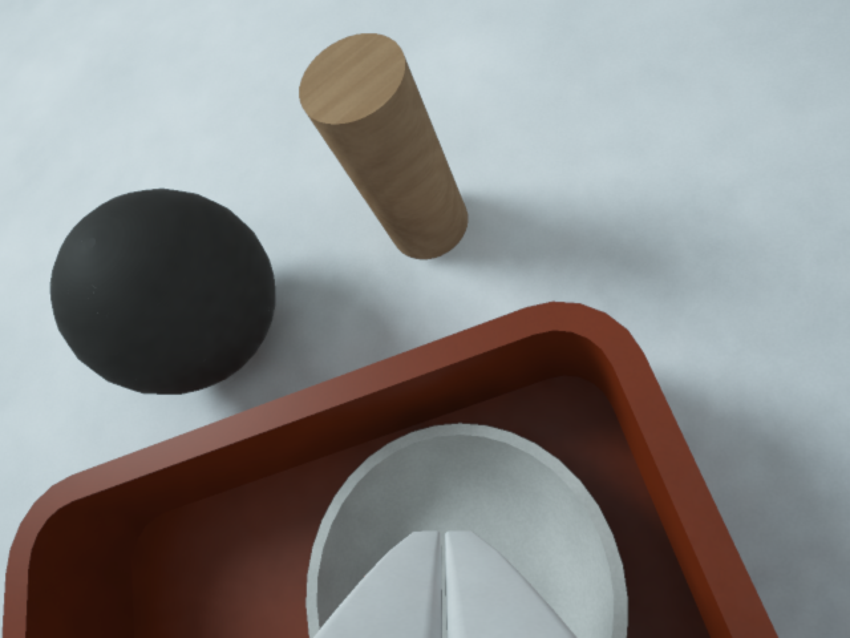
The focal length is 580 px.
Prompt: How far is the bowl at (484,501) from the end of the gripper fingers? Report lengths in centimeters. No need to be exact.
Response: The bowl is 5cm away.

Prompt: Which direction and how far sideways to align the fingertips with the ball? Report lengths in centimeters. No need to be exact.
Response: From here, 8cm left.

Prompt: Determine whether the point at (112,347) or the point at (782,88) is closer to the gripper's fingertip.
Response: The point at (112,347).

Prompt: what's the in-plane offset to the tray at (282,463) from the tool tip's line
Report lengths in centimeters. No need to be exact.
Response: Jog 5cm left and 0cm up.

